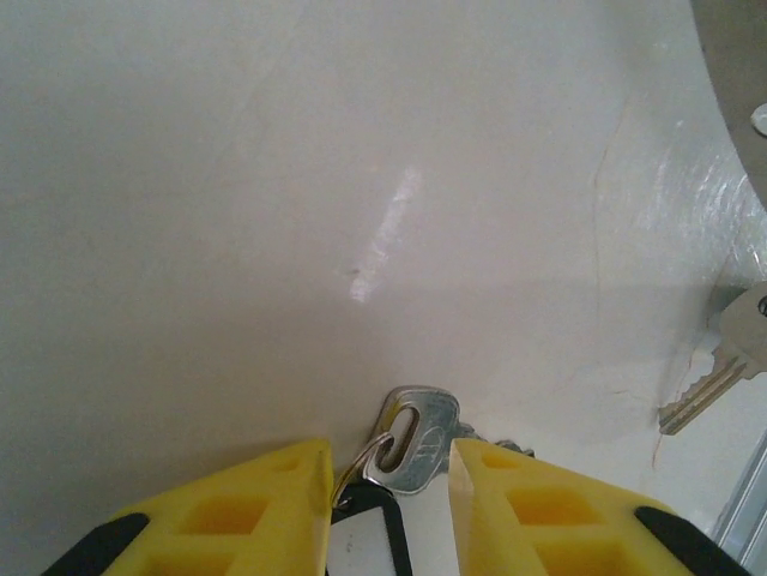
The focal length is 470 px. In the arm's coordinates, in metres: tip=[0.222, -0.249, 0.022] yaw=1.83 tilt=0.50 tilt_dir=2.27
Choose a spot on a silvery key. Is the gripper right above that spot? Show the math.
Silvery key: pixel (420, 435)
Going straight down, the gripper lands at: (377, 445)
Gap right in the picture ~ 0.010 m
Gap up in the picture ~ 0.000 m
Picture right, in the arm's axes = (cos(yaw), sin(yaw)) = (cos(1.83), sin(1.83)) = (-0.256, 0.967)
Picture up, in the arm's axes = (-sin(yaw), cos(yaw)) = (-0.967, -0.256)
Move = gap right * picture right + gap up * picture up = 0.010 * (-0.256, 0.967) + 0.000 * (-0.967, -0.256) = (-0.003, 0.010) m
Target = tip + move = (0.222, -0.249) + (-0.003, 0.010) = (0.219, -0.239) m
Distance to move = sqrt((-0.003)**2 + 0.010**2) = 0.010 m
Lined up (within 0.02 m)? 0.010 < 0.02, so yes
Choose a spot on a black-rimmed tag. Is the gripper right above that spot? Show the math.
Black-rimmed tag: pixel (369, 538)
Going straight down, the gripper lands at: (377, 445)
Gap right in the picture ~ -0.001 m
Gap up in the picture ~ -0.024 m
Picture right, in the arm's axes = (cos(yaw), sin(yaw)) = (cos(1.83), sin(1.83)) = (-0.256, 0.967)
Picture up, in the arm's axes = (-sin(yaw), cos(yaw)) = (-0.967, -0.256)
Move = gap right * picture right + gap up * picture up = -0.001 * (-0.256, 0.967) + (-0.024) * (-0.967, -0.256) = (0.023, 0.005) m
Target = tip + move = (0.222, -0.249) + (0.023, 0.005) = (0.245, -0.244) m
Distance to move = sqrt(0.023**2 + 0.005**2) = 0.024 m
Lined up (within 0.02 m)? 0.024 >= 0.02, so no
